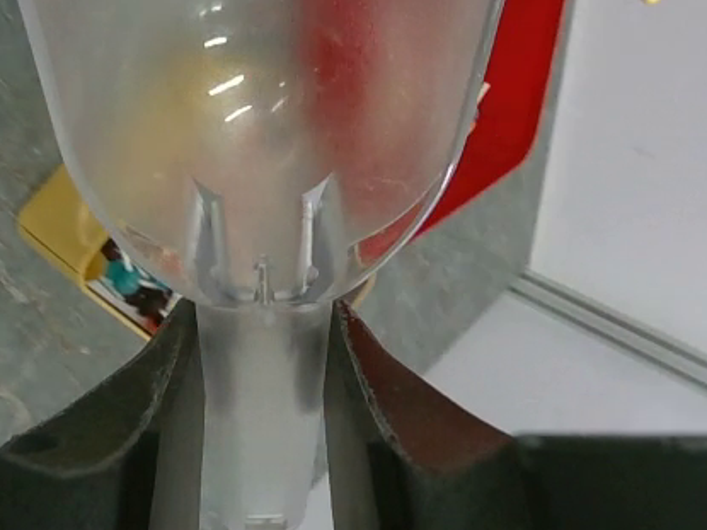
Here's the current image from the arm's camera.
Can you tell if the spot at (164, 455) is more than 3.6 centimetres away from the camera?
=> yes
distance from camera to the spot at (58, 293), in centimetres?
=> 29.4 centimetres
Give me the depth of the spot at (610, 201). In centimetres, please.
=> 70.4 centimetres
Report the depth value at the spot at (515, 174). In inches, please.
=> 25.9 inches
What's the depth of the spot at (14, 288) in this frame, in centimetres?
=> 27.5 centimetres
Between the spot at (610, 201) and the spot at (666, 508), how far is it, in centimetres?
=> 71.6 centimetres
